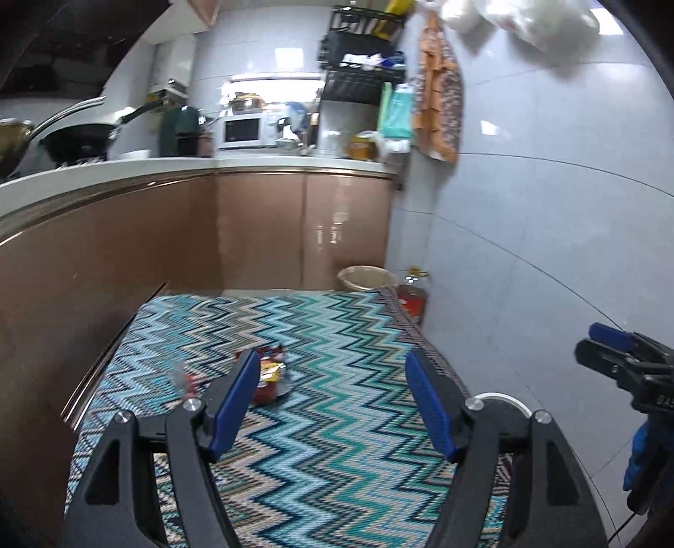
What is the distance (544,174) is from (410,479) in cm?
75.1

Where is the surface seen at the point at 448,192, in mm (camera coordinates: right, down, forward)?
(496, -392, 987)

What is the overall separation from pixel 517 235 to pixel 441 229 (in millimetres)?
469

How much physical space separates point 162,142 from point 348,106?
1.24 meters

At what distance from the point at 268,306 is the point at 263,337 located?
0.332ft

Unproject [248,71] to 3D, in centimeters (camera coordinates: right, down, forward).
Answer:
(-61.5, -154.3, 132.4)

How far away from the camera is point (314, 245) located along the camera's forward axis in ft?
4.42

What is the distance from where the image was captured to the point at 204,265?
1068mm

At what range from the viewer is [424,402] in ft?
0.28

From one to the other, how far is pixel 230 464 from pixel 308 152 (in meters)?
1.69

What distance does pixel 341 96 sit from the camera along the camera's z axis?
1.39 metres

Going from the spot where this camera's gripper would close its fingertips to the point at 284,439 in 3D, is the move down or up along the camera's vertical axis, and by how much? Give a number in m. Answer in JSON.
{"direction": "down", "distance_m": 0.154}

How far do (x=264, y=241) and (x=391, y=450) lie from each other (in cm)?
120.7

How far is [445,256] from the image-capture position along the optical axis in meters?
1.05

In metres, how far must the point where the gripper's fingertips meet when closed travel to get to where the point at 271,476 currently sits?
0.21

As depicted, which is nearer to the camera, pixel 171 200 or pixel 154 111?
pixel 171 200

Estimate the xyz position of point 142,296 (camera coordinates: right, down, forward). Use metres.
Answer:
(-0.517, 0.035, 0.558)

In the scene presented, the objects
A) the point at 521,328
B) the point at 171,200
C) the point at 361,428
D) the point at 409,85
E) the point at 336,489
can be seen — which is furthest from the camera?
the point at 409,85

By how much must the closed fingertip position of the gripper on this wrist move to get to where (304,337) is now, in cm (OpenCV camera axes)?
(-5.2, 6.2, 32.9)

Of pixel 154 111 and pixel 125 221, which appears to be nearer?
pixel 125 221

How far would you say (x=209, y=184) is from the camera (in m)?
1.03

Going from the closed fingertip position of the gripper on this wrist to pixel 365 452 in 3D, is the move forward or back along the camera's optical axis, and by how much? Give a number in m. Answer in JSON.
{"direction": "forward", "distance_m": 0.129}

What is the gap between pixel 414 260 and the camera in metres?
1.25

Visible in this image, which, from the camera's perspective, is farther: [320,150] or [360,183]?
[320,150]

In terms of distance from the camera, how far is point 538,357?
1.713 feet

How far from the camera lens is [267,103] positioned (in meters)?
1.49

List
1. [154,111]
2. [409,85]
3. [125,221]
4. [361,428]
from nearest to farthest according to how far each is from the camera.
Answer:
1. [361,428]
2. [125,221]
3. [409,85]
4. [154,111]
